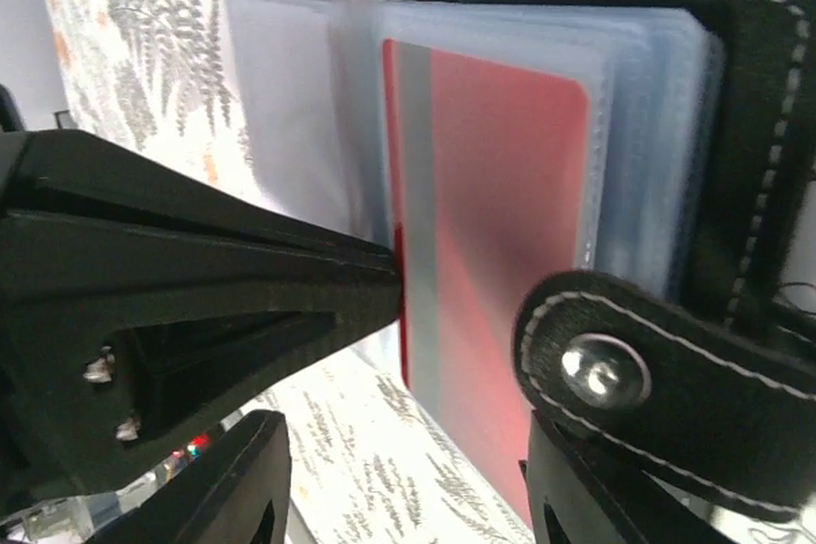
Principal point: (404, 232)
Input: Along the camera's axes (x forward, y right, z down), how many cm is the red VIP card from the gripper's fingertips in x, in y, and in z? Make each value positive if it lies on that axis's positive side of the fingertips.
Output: [-0.3, 1.1, -5.2]
